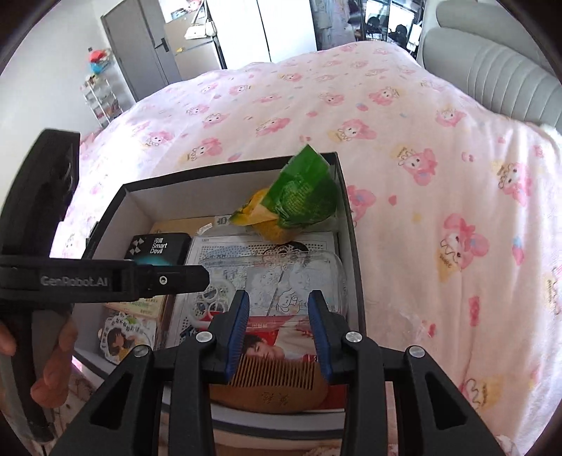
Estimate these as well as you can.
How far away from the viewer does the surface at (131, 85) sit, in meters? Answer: Roughly 1.776 meters from the viewpoint.
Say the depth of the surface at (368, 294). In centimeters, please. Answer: 20.3 centimeters from the camera.
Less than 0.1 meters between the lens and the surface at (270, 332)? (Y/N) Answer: N
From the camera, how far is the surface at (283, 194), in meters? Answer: About 0.186 meters from the camera.
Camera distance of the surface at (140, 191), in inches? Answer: Its depth is about 10.1 inches.
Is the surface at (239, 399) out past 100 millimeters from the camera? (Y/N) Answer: Y
